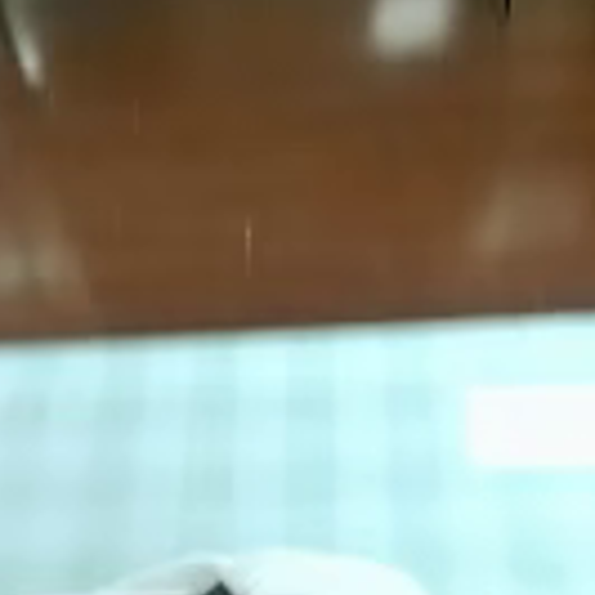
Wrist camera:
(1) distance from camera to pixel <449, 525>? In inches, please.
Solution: About 29.0 inches.
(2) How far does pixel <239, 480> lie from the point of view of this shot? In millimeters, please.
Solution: Approximately 771 millimeters.
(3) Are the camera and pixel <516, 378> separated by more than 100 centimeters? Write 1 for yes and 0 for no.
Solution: 0
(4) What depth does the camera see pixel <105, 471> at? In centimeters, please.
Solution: The camera is 78.5 centimeters from pixel <105, 471>.
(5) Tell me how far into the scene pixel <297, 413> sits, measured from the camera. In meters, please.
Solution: Approximately 0.817 meters.
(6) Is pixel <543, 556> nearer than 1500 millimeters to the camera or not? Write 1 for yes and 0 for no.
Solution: 1
